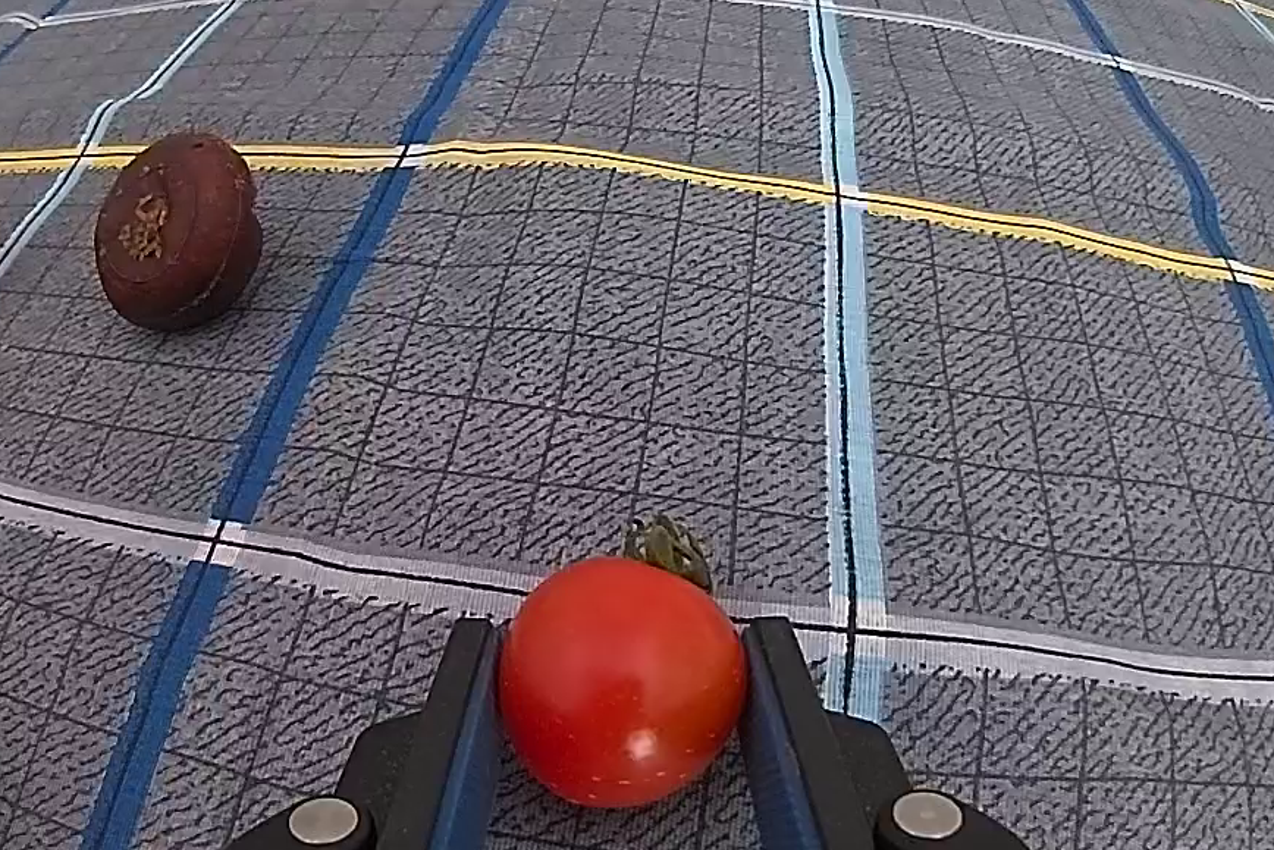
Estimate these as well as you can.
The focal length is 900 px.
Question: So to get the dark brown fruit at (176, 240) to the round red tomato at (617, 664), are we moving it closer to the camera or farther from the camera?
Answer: closer

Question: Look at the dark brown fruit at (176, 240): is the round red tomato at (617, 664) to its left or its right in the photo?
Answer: right

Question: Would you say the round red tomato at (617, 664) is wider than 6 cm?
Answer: no

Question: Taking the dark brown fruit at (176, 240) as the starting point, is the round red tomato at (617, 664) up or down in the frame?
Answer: down

